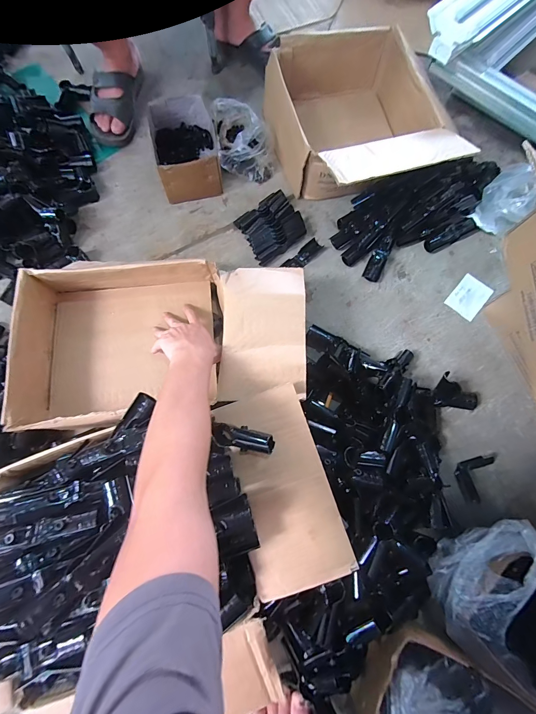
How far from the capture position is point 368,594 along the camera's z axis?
440 mm

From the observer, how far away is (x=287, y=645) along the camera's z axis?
47.2cm

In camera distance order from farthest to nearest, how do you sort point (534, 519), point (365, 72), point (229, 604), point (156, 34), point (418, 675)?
1. point (156, 34)
2. point (365, 72)
3. point (534, 519)
4. point (418, 675)
5. point (229, 604)

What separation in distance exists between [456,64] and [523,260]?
51.4 centimetres

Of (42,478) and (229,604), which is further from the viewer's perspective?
(42,478)

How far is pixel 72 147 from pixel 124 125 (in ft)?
0.448

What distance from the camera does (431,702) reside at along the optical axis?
0.481 meters

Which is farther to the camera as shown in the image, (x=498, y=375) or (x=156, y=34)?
(x=156, y=34)

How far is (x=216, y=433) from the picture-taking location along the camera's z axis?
0.458m

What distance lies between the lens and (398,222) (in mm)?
667

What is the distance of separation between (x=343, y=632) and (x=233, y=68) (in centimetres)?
127.1

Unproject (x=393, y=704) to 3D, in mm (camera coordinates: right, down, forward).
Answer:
(167, 462, 416)

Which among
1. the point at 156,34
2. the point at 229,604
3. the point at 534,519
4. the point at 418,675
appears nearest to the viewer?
the point at 229,604

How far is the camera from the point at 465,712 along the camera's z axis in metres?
0.470

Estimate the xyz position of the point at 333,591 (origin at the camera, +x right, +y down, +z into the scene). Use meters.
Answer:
(0.096, 0.345, 0.461)

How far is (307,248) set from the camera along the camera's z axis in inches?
27.80

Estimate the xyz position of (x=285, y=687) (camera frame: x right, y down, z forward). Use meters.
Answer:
(0.026, 0.498, 0.472)

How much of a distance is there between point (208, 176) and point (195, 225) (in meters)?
0.107

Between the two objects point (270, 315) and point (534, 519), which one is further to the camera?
point (534, 519)

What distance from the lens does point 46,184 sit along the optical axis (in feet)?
2.353

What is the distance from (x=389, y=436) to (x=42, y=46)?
1352 mm

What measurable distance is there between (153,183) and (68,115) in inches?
11.22

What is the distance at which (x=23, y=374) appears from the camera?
1.670 feet
